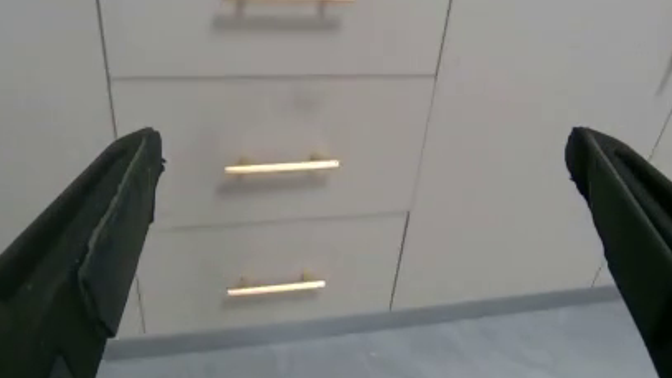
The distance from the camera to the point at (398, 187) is 80.4 cm.
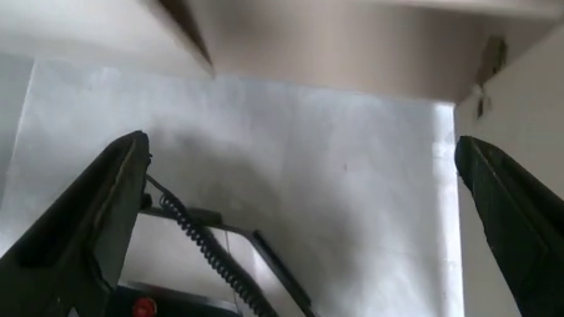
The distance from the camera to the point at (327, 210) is 72.2 cm.
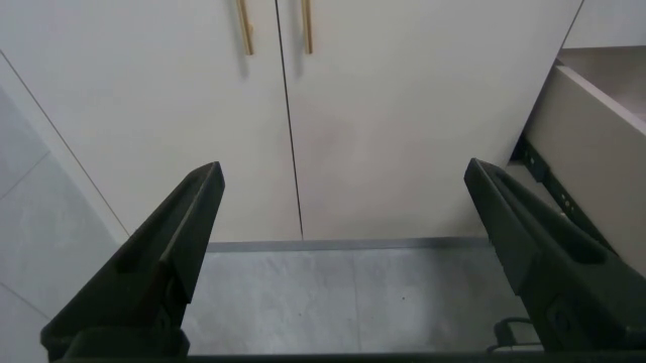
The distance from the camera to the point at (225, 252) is 85.2 cm.
